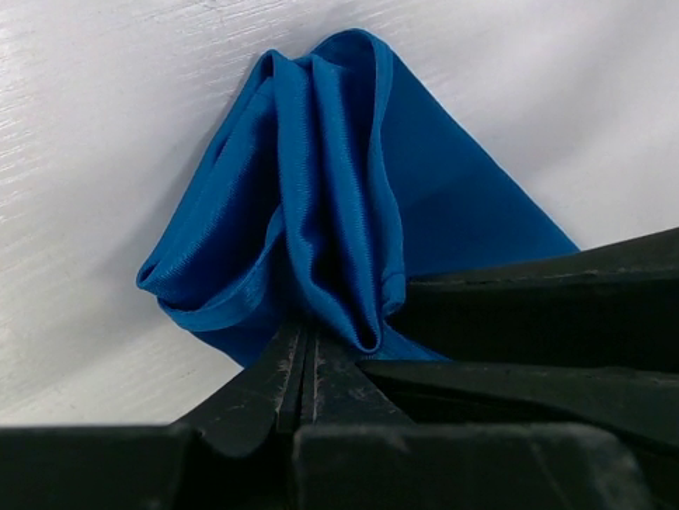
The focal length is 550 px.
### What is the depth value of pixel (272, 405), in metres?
0.09

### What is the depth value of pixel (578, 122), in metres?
0.21

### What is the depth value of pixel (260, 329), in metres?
0.14

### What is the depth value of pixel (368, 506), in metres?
0.03

